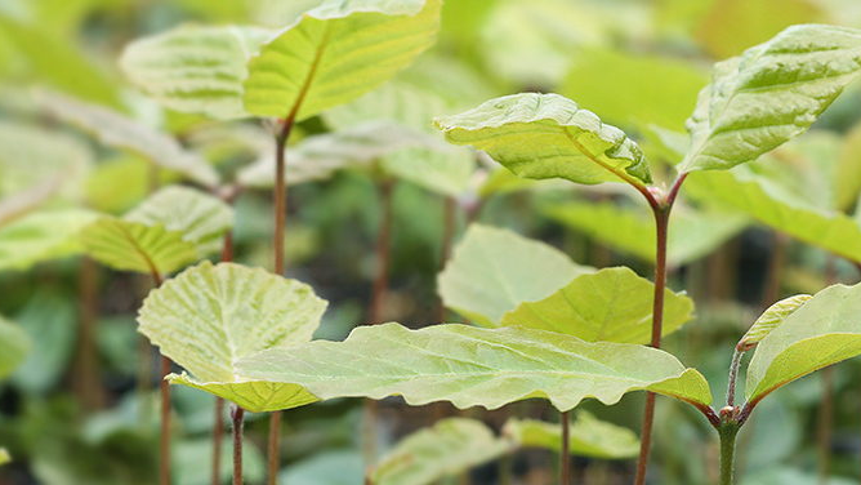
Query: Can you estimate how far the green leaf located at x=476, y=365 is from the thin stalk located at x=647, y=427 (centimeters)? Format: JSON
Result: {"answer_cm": 4.3}
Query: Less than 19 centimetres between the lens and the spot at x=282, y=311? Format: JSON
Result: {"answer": false}
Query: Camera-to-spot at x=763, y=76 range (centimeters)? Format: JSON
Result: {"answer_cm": 33.9}
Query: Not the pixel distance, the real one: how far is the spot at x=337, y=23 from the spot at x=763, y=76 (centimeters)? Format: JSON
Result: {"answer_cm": 6.7}
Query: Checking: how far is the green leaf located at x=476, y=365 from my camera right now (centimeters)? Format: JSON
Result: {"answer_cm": 32.1}
